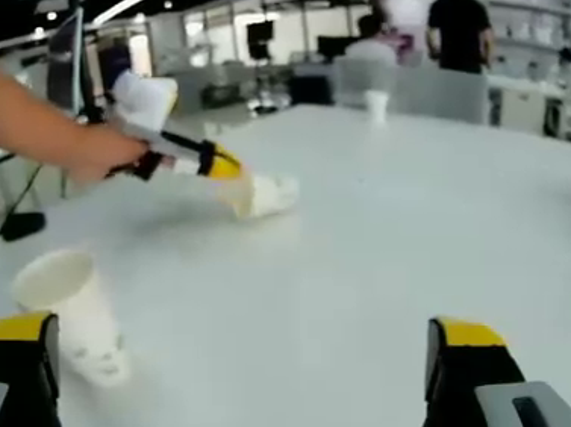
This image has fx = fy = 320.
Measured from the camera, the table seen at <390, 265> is 359 millimetres away.
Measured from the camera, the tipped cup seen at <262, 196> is 430 millimetres away.
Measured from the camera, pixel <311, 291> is 332 millimetres away.
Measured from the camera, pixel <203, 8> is 4872 millimetres away.
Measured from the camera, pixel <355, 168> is 624 millimetres away.
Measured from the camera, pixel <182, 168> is 385 millimetres away.
